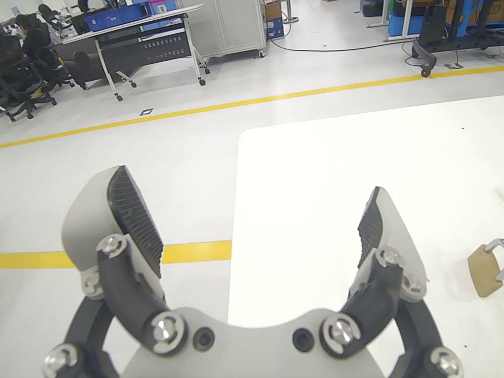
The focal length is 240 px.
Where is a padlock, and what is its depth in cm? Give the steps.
Pixel: (486, 274)
Endpoints: (483, 245), (502, 286)
Size in the image = √((502 - 483)² + (286 - 245)²) = 45 px
Actual size ≈ 4.1 cm
Distance from the camera = focal length × actual size / size in the image = 240 × 4.1 / 45 = 21.9 cm
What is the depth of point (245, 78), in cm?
270.6
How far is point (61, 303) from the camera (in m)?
1.10
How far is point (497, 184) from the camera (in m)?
0.31
